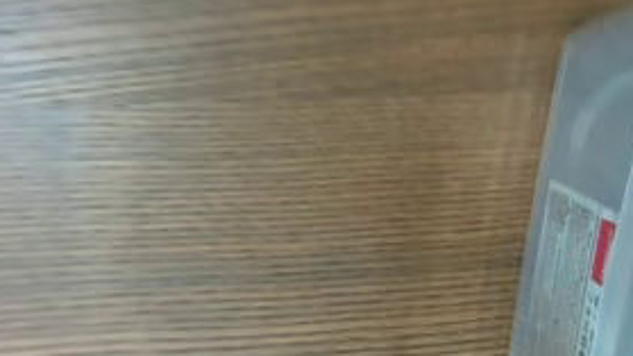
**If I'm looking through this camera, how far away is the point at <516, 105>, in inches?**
8.0in

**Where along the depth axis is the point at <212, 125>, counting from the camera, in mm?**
207mm

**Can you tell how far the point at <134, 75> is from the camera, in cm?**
20.6cm

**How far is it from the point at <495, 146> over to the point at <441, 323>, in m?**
0.054m

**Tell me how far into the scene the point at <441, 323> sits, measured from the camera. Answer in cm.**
21.2cm

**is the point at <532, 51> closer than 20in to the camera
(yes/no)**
yes

